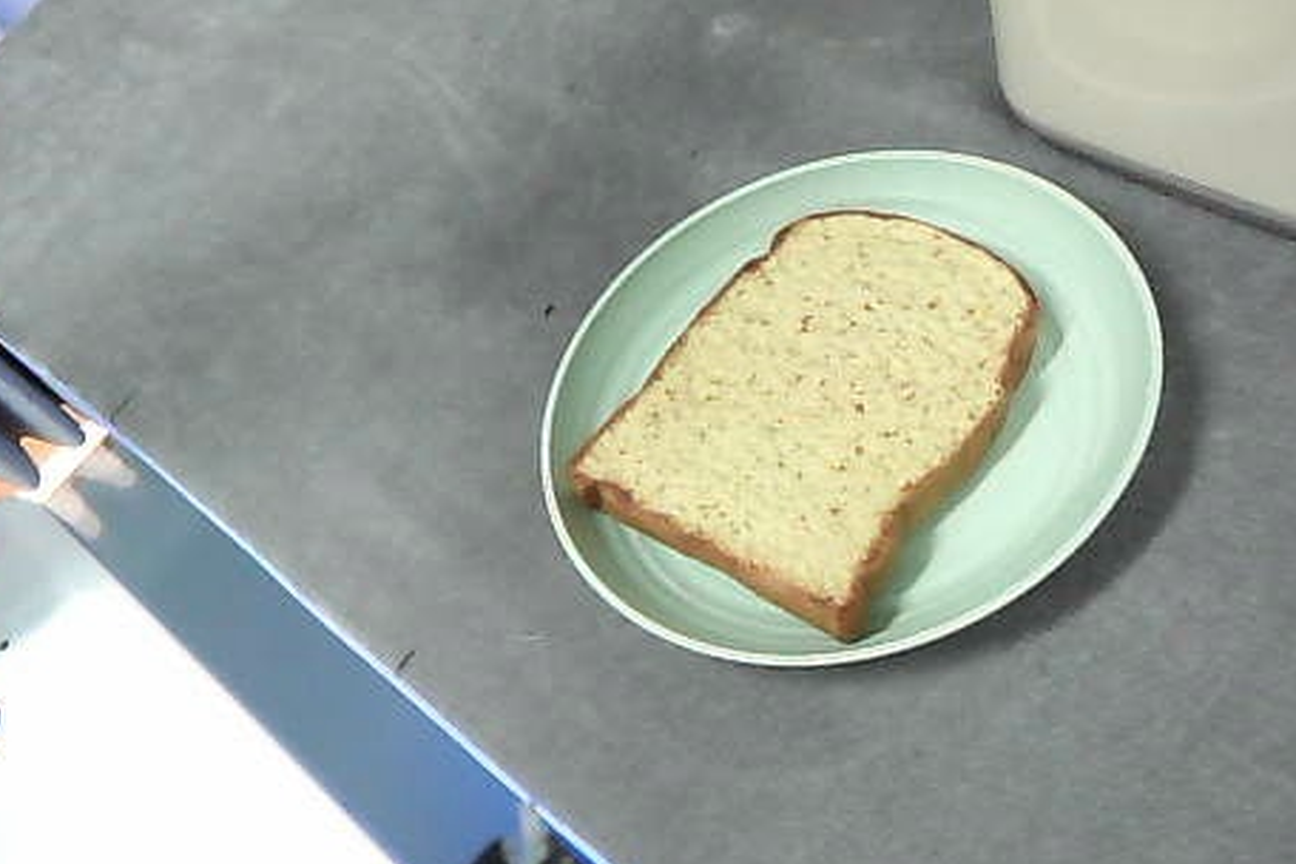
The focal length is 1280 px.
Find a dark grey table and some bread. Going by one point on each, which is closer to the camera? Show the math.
Dark grey table: pixel (447, 231), depth ≈ 56.0 cm
Bread: pixel (817, 399), depth ≈ 42.1 cm
Comparison: 42.1 < 56.0
Closer to the camera: bread
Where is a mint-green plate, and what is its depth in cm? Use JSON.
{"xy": [1084, 444], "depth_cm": 39.9}
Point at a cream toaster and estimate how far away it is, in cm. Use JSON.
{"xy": [1206, 75], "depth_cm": 36.9}
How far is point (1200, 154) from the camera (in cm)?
39.7
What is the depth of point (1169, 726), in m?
0.357
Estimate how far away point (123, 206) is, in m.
0.656
